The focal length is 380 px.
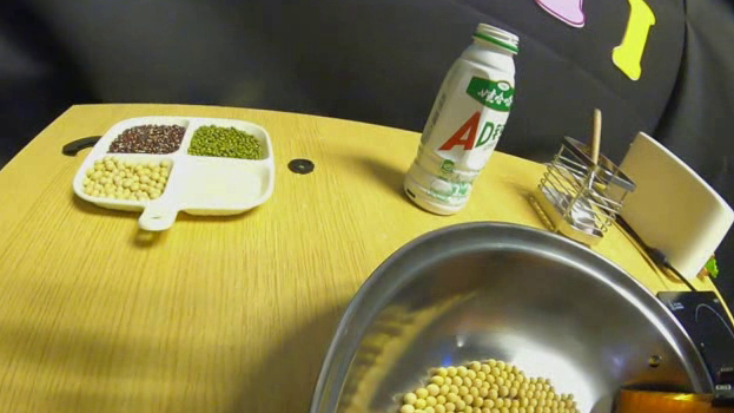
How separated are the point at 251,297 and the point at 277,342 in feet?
0.12

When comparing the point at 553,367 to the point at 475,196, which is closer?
the point at 553,367

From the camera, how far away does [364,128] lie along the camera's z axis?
505 mm

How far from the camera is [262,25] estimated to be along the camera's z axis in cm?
45.6

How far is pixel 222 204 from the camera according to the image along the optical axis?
24.8cm

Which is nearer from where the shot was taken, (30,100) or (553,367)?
(553,367)

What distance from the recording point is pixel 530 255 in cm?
21.6

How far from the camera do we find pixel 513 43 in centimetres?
27.9

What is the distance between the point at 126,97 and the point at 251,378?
0.45m

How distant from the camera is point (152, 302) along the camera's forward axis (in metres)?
0.18

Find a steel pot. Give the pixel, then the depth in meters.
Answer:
(510,295), 0.224 meters

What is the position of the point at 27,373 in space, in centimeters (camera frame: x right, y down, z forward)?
(-15.8, 8.7, 10.7)

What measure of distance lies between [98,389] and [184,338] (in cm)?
5.6

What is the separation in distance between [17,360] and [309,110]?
0.52 m

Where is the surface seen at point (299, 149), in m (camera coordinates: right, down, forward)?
(-0.068, -0.070, 0.393)

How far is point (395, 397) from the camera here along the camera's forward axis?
0.17 meters

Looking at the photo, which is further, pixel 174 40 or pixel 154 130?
pixel 174 40

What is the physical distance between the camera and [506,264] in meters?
0.21
